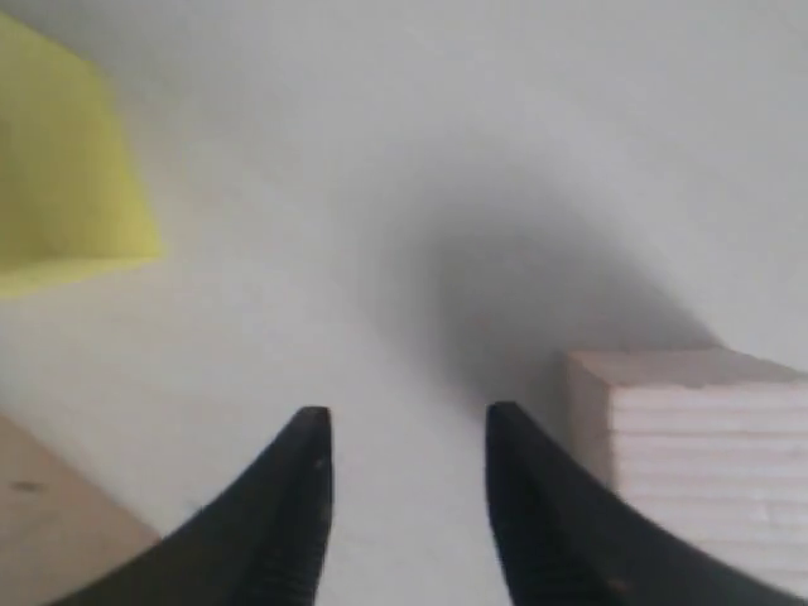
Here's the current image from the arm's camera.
### If I draw an arrow from the grained pale cube at (695, 434) to the gripper, does it point left or right? Return JSON.
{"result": "left"}

### If the yellow cube at (73, 213) tows the grained pale cube at (695, 434) behind it, which way is the pair heading in the image, left or right? Return JSON.
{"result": "left"}

### Taking the yellow cube at (73, 213) as zero, is the gripper's sideways error toward the camera's right or left? Return JSON.
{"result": "right"}

